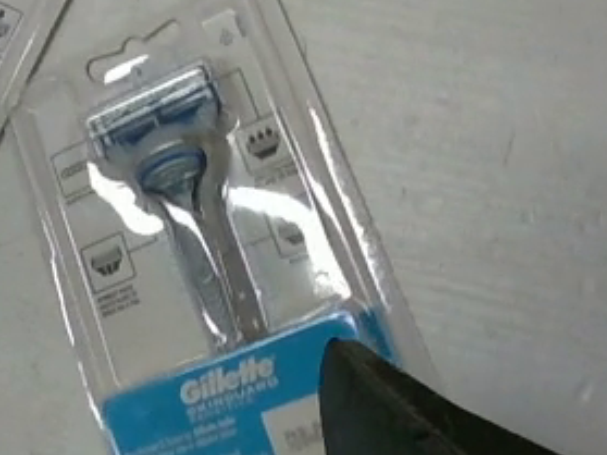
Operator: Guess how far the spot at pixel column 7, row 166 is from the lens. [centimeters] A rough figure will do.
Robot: 29 centimeters
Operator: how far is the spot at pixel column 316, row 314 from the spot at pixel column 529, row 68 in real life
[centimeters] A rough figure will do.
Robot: 9 centimeters
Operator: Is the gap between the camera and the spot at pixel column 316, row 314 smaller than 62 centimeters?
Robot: Yes
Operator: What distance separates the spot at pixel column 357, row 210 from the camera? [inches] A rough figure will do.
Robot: 10 inches
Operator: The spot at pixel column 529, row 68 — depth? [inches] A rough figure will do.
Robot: 10 inches
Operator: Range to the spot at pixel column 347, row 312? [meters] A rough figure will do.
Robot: 0.25 meters
